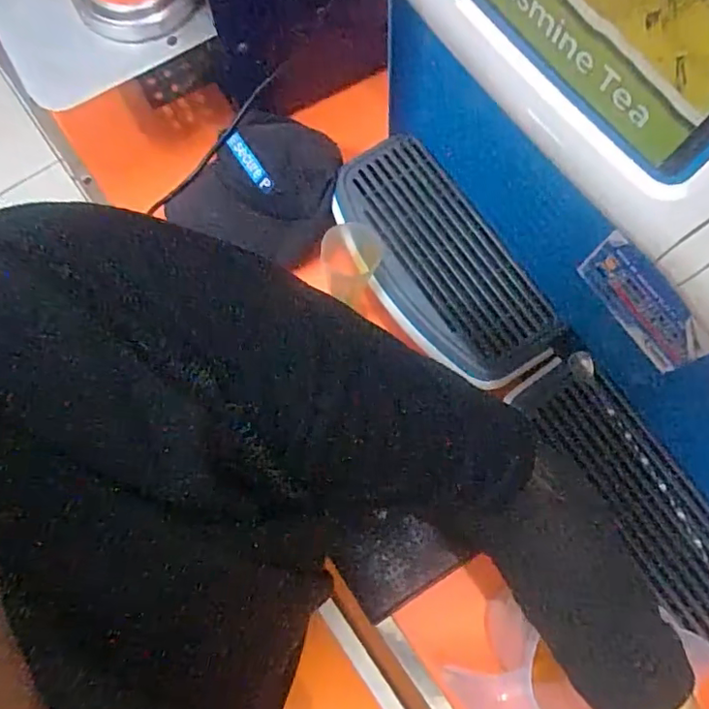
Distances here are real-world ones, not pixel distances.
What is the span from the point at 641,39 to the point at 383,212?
37.0 cm

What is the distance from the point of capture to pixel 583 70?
19.1 cm

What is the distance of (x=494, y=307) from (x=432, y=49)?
224mm

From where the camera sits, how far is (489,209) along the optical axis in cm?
52.4

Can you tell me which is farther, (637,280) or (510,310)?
(510,310)

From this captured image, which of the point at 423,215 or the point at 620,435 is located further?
the point at 423,215

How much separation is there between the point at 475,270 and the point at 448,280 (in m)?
0.026

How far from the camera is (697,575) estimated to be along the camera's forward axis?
1.481ft

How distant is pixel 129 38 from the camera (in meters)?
0.501

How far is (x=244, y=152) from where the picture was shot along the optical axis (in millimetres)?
563

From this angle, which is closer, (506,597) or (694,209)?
(694,209)

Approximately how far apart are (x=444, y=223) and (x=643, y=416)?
243mm

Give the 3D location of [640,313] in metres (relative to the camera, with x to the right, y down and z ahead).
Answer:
(0.205, -0.029, 0.404)

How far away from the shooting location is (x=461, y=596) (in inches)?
20.81

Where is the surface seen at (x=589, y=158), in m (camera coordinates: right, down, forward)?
(0.090, -0.075, 0.215)

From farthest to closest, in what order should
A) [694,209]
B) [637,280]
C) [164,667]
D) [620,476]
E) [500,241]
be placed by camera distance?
[500,241] → [620,476] → [637,280] → [164,667] → [694,209]

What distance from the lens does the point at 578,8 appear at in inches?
7.01

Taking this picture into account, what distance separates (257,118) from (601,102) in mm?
443

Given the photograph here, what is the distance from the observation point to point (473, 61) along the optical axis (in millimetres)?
241

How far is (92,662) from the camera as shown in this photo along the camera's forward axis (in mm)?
308

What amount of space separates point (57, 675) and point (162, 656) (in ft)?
0.177

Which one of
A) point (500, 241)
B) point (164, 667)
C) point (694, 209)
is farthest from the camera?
point (500, 241)

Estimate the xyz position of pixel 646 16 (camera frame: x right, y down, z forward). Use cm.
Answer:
(8.3, -9.6, 16.0)
